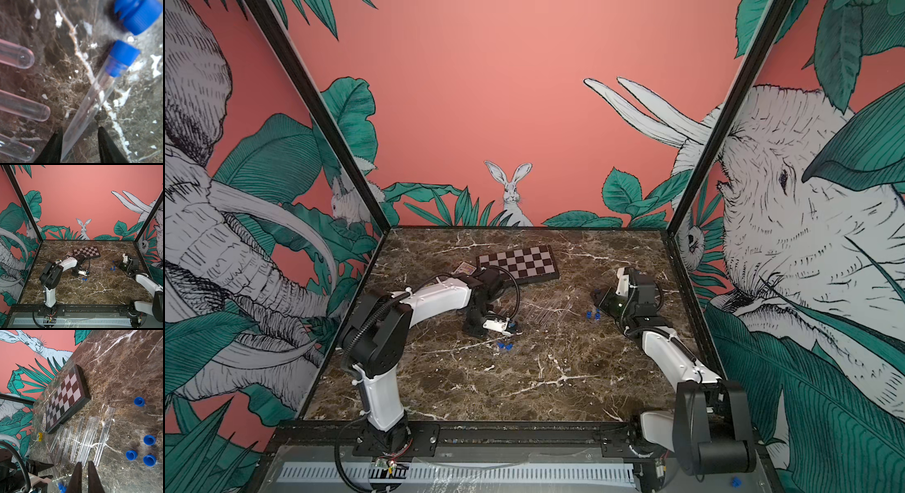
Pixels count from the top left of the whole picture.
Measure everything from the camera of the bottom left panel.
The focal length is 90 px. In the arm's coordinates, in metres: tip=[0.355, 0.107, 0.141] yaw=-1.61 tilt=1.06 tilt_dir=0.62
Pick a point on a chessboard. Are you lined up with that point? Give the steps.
Chessboard: pixel (64, 396)
Where the gripper would land if lowered vertically: (129, 456)
Gap right in the picture ≈ -0.212 m
Gap up in the picture ≈ 0.185 m
Picture right, in the arm's axes = (cos(yaw), sin(yaw)) = (cos(-1.61), sin(-1.61)) = (-0.039, -0.999)
Picture up, in the arm's axes = (-sin(yaw), cos(yaw)) = (0.999, -0.039)
Move = gap right × picture right + gap up × picture up = -0.212 × (-0.039, -0.999) + 0.185 × (0.999, -0.039) = (0.193, 0.205) m
Target = tip + move = (0.355, 0.107) + (0.193, 0.205) = (0.548, 0.312) m
Distance to move = √(0.193² + 0.205²) = 0.282 m
Lined up (within 0.02 m)? 0.282 ≥ 0.02, so no
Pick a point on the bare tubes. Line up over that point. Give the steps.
Bare tubes: pixel (84, 440)
Where the gripper would land if lowered vertically: (129, 456)
Gap right in the picture ≈ -0.135 m
Gap up in the picture ≈ 0.031 m
Picture right, in the arm's axes = (cos(yaw), sin(yaw)) = (cos(-1.61), sin(-1.61)) = (-0.039, -0.999)
Picture up, in the arm's axes = (-sin(yaw), cos(yaw)) = (0.999, -0.039)
Move = gap right × picture right + gap up × picture up = -0.135 × (-0.039, -0.999) + 0.031 × (0.999, -0.039) = (0.036, 0.134) m
Target = tip + move = (0.355, 0.107) + (0.036, 0.134) = (0.391, 0.241) m
Distance to move = √(0.036² + 0.134²) = 0.139 m
Lined up already (within 0.02 m)? 0.139 ≥ 0.02, so no
